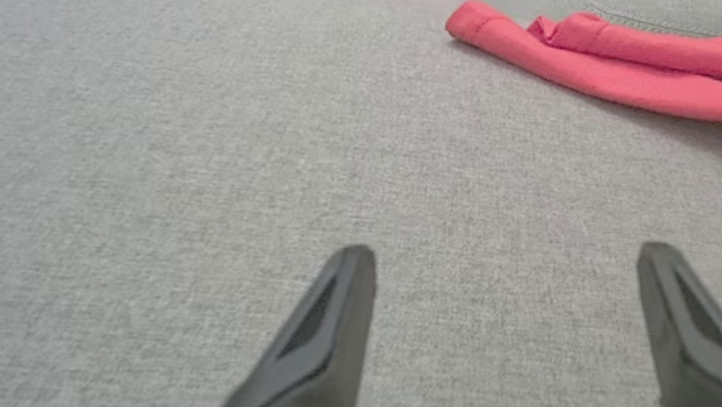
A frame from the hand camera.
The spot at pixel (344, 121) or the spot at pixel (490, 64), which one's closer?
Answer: spot at pixel (344, 121)
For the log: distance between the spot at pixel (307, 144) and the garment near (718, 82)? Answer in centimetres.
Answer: 18.0
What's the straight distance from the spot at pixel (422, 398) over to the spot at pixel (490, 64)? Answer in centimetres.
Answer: 19.1
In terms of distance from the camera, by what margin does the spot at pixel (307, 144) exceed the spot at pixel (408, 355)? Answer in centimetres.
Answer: 7.1
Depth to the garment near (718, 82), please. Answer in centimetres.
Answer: 27.2
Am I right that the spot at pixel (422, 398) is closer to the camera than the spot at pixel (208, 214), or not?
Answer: yes
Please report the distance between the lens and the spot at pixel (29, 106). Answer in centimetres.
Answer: 25.9
